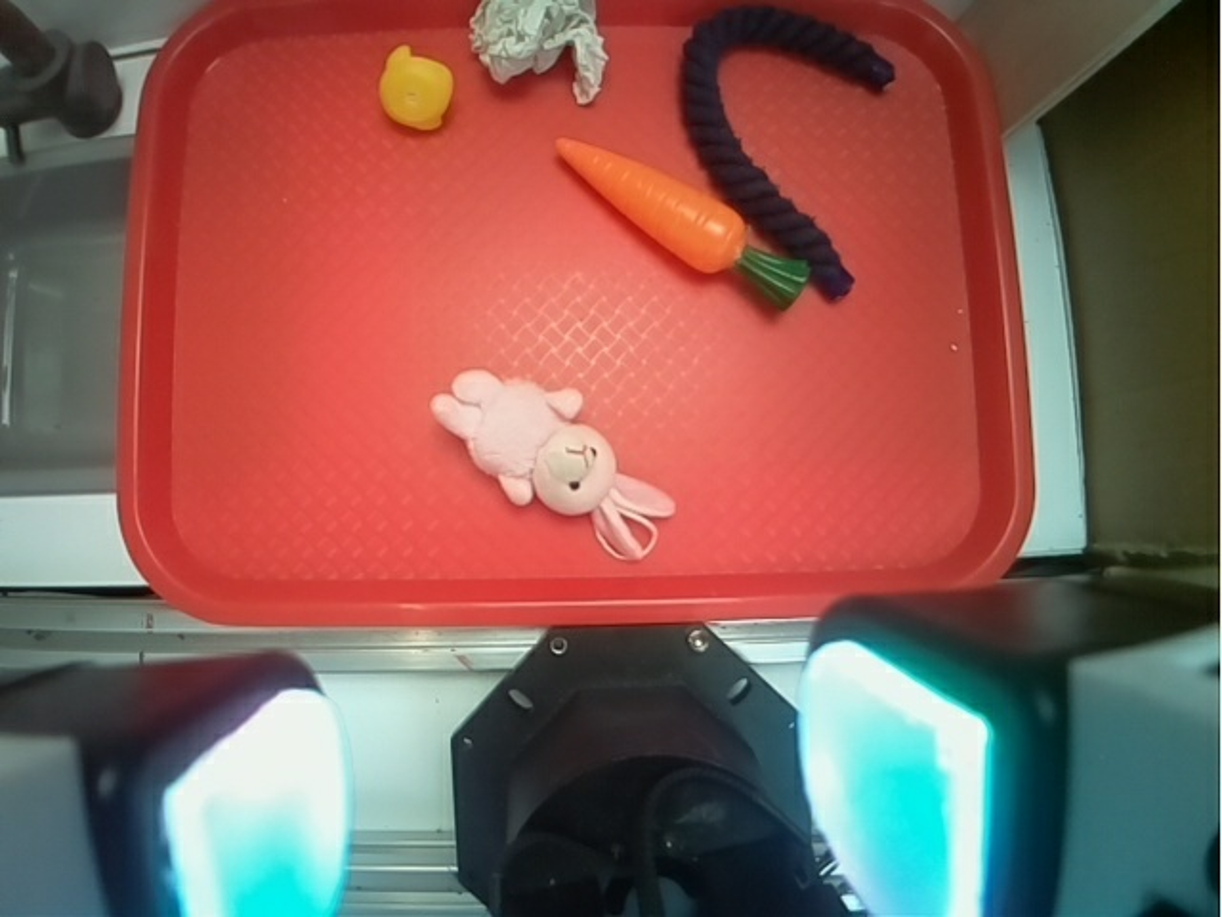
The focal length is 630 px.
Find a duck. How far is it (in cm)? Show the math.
Pixel: (417, 90)
Edges: (380, 76), (449, 103)
Size in the image = √((449 − 380)² + (103 − 76)²) = 74 px
Real size ≈ 3.3 cm
Depth = focal length × real size ÷ size in the image = 630 × 3.3 ÷ 74 = 28.1 cm
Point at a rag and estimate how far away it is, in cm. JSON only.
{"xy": [537, 39], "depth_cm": 26.1}
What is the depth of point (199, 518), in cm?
27.6
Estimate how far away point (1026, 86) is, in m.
0.266
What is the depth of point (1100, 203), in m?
0.278
